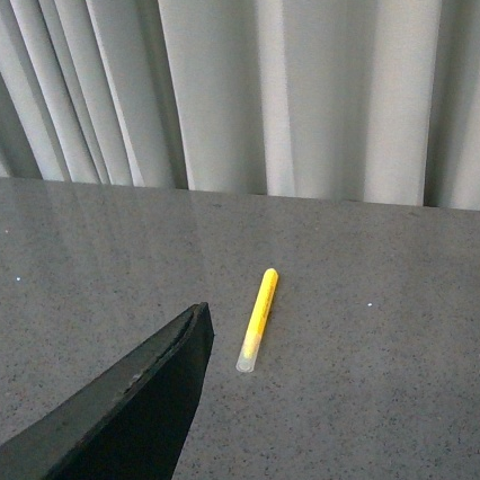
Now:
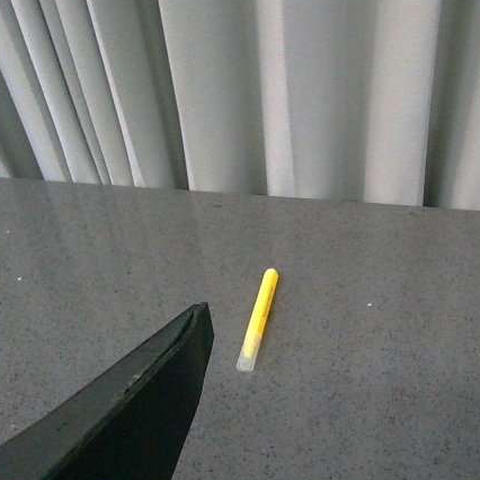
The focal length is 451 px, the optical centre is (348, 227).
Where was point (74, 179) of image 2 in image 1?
[73, 179]
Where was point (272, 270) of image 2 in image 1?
[271, 270]
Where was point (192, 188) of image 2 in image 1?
[191, 188]
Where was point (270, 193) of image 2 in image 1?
[270, 192]
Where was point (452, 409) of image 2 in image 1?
[453, 410]
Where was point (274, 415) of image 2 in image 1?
[274, 416]
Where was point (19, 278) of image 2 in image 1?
[18, 278]
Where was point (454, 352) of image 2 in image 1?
[455, 352]
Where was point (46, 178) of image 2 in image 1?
[45, 178]
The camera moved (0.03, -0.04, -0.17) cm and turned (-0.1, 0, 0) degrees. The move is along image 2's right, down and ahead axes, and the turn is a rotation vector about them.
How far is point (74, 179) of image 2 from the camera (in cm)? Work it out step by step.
Same point in image 1: (73, 179)
Lens distortion: small
Without the rotation = (73, 179) rotated by (0.1, 0, 0) degrees = (73, 178)
Parallax in x = 73 − 74 = -1 px, too small to triangulate
Estimated depth ≈ 70.2 cm
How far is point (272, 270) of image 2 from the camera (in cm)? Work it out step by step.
Same point in image 1: (271, 270)
Lens distortion: small
Without the rotation = (271, 270) rotated by (0.1, 0, 0) degrees = (271, 269)
Parallax in x = 271 − 272 = -1 px, too small to triangulate
Estimated depth ≈ 50.6 cm
